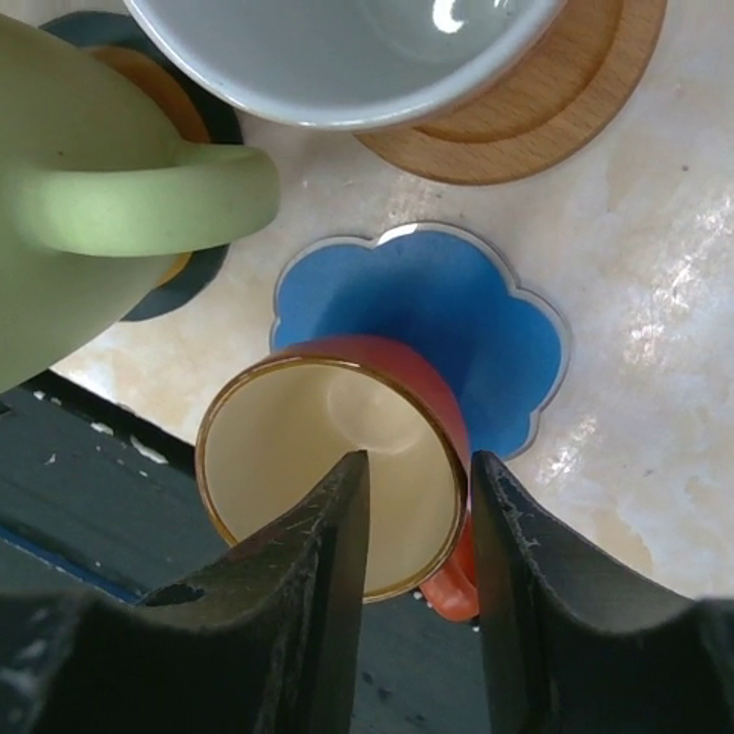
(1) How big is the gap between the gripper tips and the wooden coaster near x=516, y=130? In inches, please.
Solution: 3.4 inches
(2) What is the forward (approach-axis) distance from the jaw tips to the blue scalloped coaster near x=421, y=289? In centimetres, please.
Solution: 6.0 centimetres
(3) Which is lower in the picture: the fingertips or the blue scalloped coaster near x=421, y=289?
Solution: the fingertips
